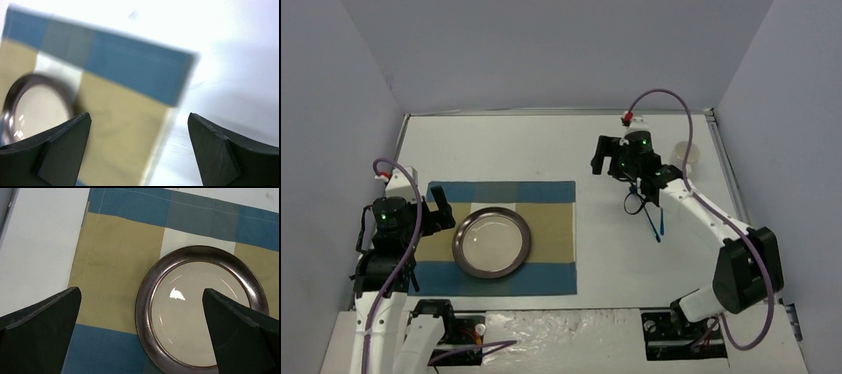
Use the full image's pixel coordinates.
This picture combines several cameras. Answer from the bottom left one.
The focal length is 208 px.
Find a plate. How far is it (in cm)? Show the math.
Location: (194, 312)
Opposite edges: (158, 367), (233, 255)
Apparent size = sqrt((233 - 158)^2 + (367 - 255)^2) = 135 px
Actual size: about 22.0 cm
Distance = focal length * actual size / apparent size = 208 * 22.0 / 135 = 33.9 cm
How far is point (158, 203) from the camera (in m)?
0.389
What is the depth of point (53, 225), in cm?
36.2
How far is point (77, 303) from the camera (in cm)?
14.6
